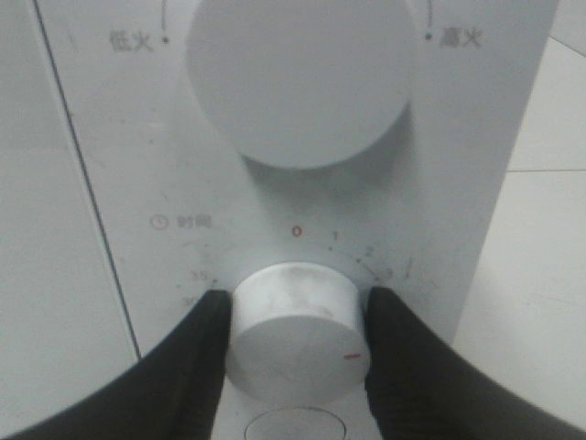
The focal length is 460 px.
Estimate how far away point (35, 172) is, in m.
0.10
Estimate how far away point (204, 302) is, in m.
0.11
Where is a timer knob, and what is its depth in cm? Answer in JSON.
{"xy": [295, 331], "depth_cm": 10.6}
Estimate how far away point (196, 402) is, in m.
0.09
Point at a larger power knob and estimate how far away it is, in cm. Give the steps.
Position in the image: (298, 78)
Edges: (192, 84), (408, 84)
Span in pixels = 408 - 192 = 216 px
Actual span ≈ 3.5 cm
Depth = focal length · actual span / span in pixels = 460 · 3.5 / 216 = 7.5 cm
